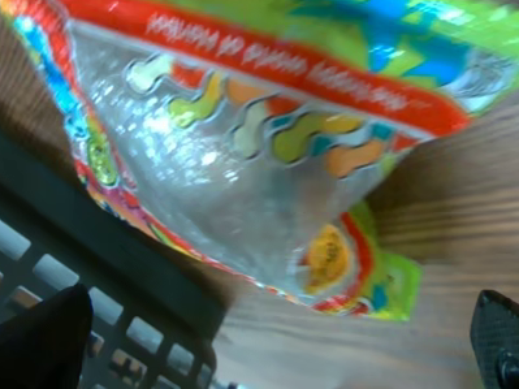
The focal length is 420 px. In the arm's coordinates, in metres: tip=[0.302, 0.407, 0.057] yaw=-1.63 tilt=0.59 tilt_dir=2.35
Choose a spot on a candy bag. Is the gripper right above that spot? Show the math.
Candy bag: pixel (254, 68)
Where the gripper would land: (307, 250)
Offset right in the image ~ -0.017 m
Offset up in the image ~ 0.045 m
Image right, in the arm's axes = (cos(yaw), sin(yaw)) = (cos(-1.63), sin(-1.63)) = (-0.059, -0.998)
Image up, in the arm's axes = (-sin(yaw), cos(yaw)) = (0.998, -0.059)
Move = offset right * image right + offset up * image up = -0.017 * (-0.059, -0.998) + 0.045 * (0.998, -0.059) = (0.046, 0.014) m
New position = tip + move = (0.302, 0.407) + (0.046, 0.014) = (0.348, 0.421) m
Length of the move = sqrt(0.046**2 + 0.014**2) = 0.048 m
Lined up (within 0.02 m)? 0.048 >= 0.02, so no
